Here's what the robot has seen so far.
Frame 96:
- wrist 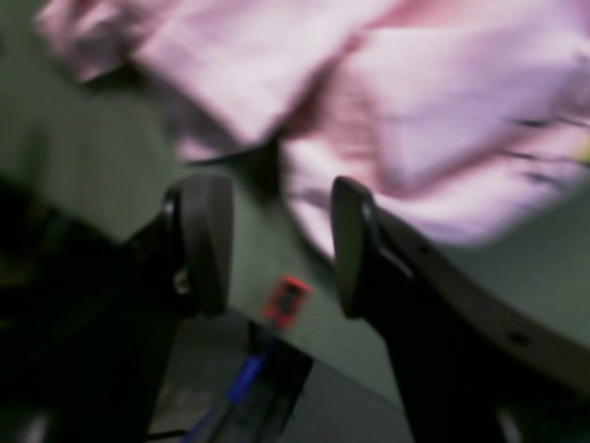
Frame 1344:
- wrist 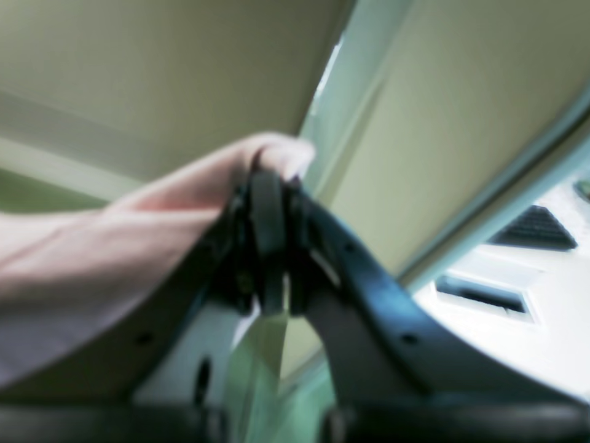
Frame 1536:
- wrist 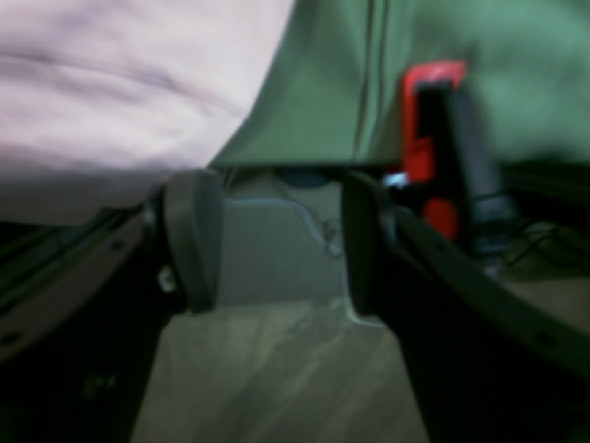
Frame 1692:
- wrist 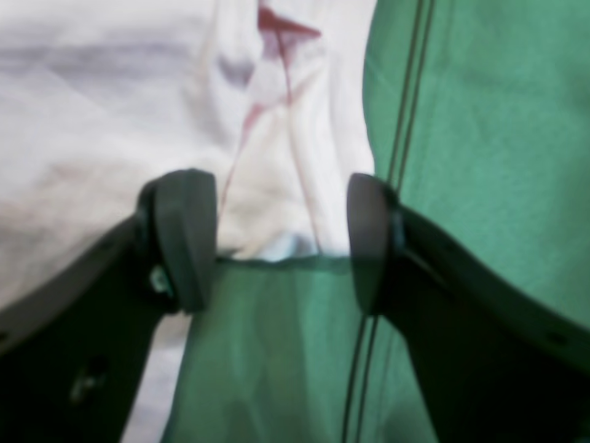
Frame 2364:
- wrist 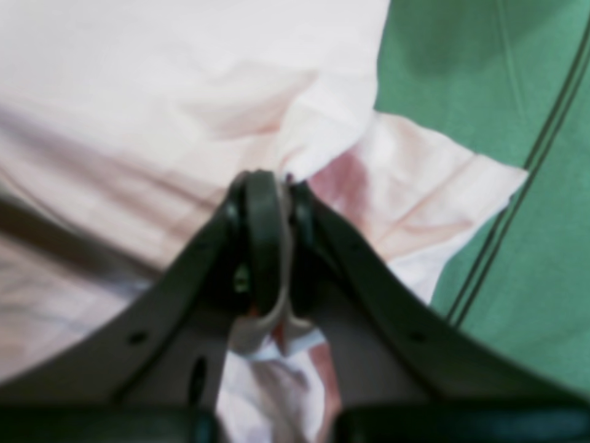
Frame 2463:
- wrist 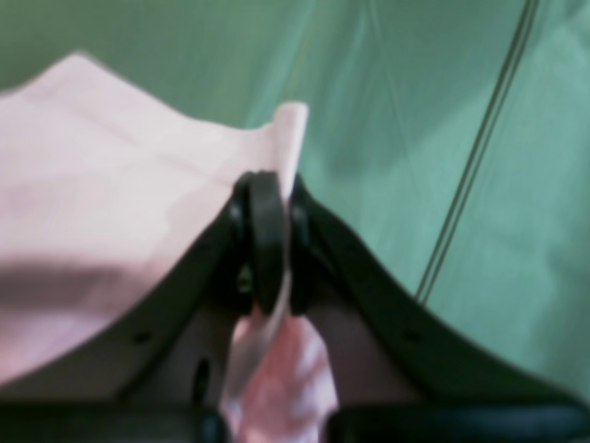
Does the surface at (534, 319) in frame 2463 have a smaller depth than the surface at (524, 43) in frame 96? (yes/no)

No.

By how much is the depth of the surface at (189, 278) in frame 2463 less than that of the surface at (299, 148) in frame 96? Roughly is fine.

13cm.

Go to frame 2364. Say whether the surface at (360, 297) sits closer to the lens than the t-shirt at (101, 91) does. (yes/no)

Yes.

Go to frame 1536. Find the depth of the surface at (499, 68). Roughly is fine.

17cm.

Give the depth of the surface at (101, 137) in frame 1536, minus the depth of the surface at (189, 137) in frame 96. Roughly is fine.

-9cm.

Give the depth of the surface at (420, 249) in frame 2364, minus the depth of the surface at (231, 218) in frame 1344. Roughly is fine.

6cm.

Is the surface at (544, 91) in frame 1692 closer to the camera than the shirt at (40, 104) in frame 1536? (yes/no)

No.

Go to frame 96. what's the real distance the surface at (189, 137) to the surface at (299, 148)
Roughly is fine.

9cm.

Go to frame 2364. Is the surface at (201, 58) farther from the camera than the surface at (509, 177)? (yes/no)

No.

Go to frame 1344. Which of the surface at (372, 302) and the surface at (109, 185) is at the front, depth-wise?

The surface at (372, 302).

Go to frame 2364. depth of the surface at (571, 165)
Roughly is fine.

21cm.

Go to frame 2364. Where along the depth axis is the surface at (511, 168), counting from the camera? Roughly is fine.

20cm.

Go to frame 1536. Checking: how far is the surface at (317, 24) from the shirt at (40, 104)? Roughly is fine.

13cm.

